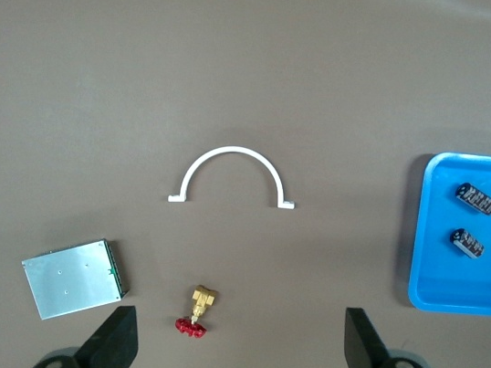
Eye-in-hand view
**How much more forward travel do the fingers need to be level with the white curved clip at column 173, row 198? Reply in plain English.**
About 39.0 cm along the axis.

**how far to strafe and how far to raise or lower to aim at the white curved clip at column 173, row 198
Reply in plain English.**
12.9 cm left and 1.9 cm up, then it's aligned.

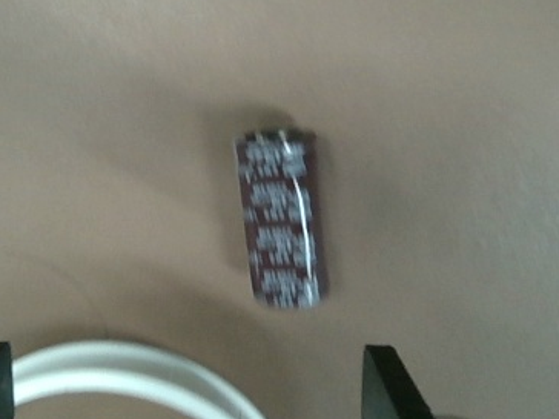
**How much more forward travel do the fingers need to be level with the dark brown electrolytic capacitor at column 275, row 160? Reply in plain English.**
About 4.7 cm along the axis.

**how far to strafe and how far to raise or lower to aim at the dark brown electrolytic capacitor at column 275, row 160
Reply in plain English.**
2.8 cm right and 5.6 cm up, then it's aligned.

